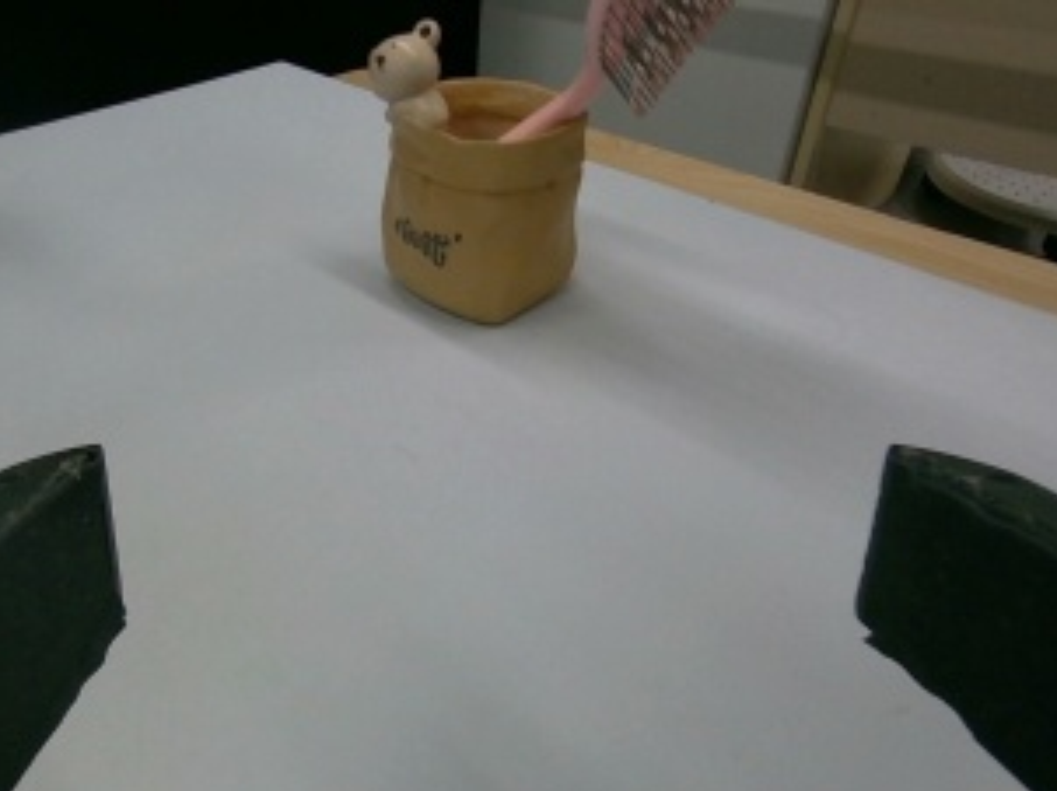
[request] i need the depth for the pink brush
In millimetres, please.
[reply] 256
[request] Tell me if the holder is wider than 36 mm.
[reply] yes
[request] Tell me the distance from the viewpoint to the holder. In millimetres, please.
[reply] 280
[request] So how far is the pink brush at pixel (631, 54) from the holder at pixel (484, 201) (millimetres)?
[reply] 69
